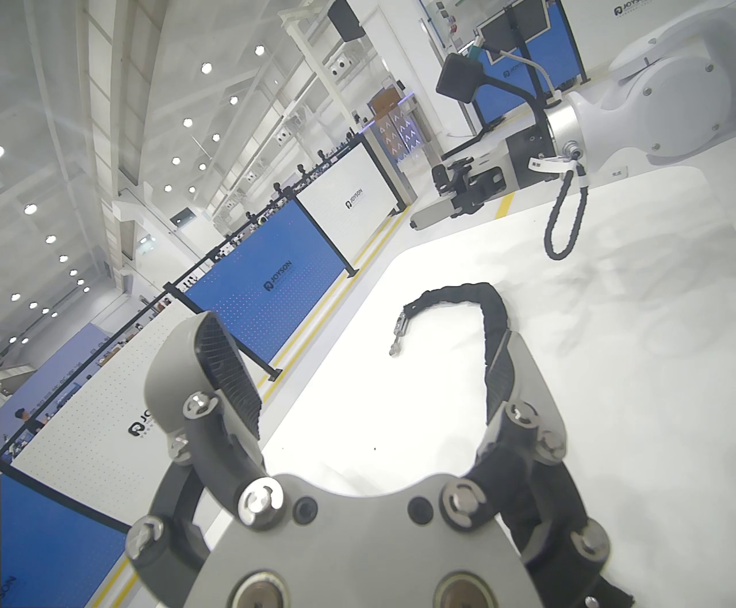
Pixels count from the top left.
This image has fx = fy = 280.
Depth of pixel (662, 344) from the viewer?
Roughly 22.4cm.
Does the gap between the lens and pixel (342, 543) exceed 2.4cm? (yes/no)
Yes.
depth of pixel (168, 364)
Roughly 8.8cm.
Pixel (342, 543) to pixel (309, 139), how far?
Roughly 621.6cm.
